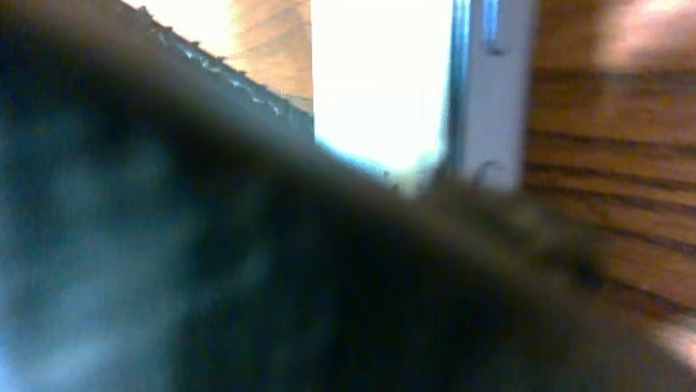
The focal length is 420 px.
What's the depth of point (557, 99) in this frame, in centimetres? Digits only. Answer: 7
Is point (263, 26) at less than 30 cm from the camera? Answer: yes
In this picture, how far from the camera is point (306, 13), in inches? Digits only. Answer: 5
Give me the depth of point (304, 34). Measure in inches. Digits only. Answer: 5
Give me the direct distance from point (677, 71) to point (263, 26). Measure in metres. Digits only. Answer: 0.12
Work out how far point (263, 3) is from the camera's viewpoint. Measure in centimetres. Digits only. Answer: 14
